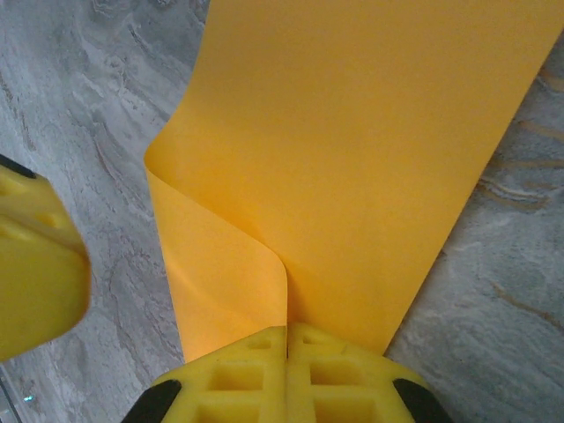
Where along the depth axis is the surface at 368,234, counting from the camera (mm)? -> 81 mm
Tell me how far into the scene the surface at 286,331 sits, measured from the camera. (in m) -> 0.085 m
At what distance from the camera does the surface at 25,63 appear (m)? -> 0.214 m
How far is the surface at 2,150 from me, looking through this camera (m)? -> 0.245 m
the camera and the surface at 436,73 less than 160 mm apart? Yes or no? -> yes
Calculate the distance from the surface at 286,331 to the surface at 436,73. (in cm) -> 6.8 cm
